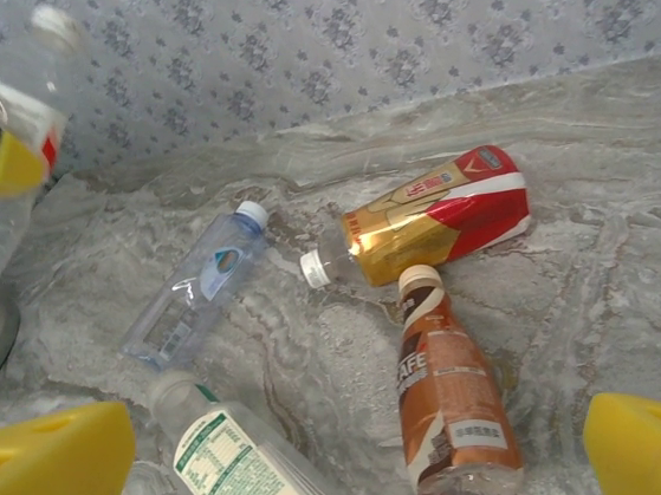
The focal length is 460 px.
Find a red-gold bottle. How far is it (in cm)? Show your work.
Location: (441, 214)
Endpoints: (310, 285), (522, 178)
Span in pixels = sqrt((522 - 310)^2 + (285 - 178)^2) = 237 px
Actual span: about 18.2 cm
Distance = focal length * actual span / span in pixels = 460 * 18.2 / 237 = 35.3 cm
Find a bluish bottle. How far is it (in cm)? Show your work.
Location: (193, 293)
Endpoints: (145, 363), (263, 209)
Span in pixels = sqrt((263 - 145)^2 + (363 - 209)^2) = 194 px
Actual span: about 17.8 cm
Distance = focal length * actual span / span in pixels = 460 * 17.8 / 194 = 42.2 cm
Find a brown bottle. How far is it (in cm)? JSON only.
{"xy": [453, 399], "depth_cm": 24.4}
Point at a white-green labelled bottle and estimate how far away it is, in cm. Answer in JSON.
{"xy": [240, 470], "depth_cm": 25.3}
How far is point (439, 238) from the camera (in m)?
0.35
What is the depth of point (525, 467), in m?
0.27
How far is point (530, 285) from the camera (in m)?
0.34
